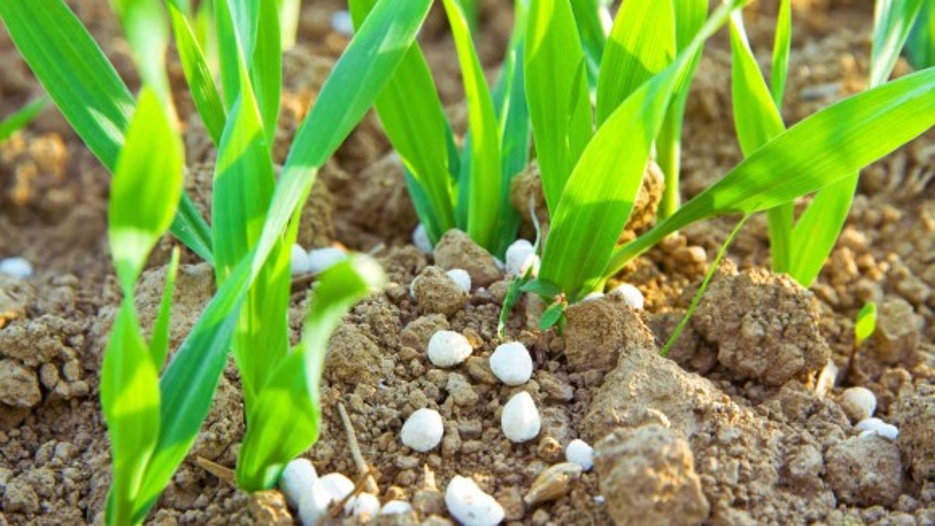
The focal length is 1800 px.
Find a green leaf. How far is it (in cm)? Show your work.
Position in the image: (244, 234)
Endpoints: (241, 70), (253, 399)
Size in the image = √((253 - 241)² + (399 - 70)²) = 329 px
True size ≈ 3.3 cm
Distance from the camera = focal length · true size / size in the image = 1800 · 3.3 / 329 = 18.1 cm
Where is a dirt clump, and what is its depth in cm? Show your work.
Position in the image: (537, 204)
Endpoints: (510, 196), (660, 200)
Size in the image = √((660 - 510)² + (200 - 196)²) = 150 px
True size ≈ 1.8 cm
Distance from the camera = focal length · true size / size in the image = 1800 · 1.8 / 150 = 21.6 cm
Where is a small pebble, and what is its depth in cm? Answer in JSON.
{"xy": [553, 483], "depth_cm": 18.1}
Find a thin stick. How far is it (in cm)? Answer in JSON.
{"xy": [357, 450], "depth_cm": 18.6}
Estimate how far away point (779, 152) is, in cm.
19.3
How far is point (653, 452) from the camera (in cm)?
17.3
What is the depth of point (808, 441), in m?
0.19
